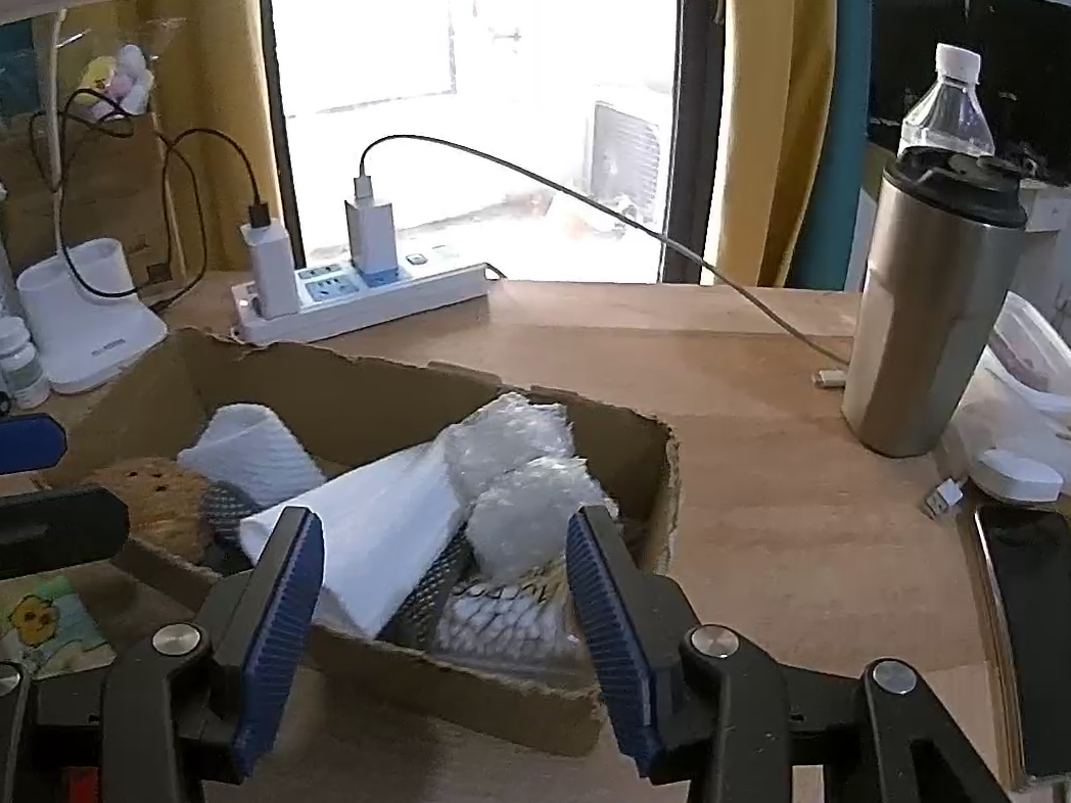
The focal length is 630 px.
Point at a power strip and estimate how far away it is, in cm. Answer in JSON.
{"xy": [432, 279], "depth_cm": 47.0}
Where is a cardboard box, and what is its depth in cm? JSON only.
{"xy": [353, 412], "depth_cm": 30.9}
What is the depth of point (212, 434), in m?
0.295
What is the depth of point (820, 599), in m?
0.235
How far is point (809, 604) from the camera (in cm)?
23.4
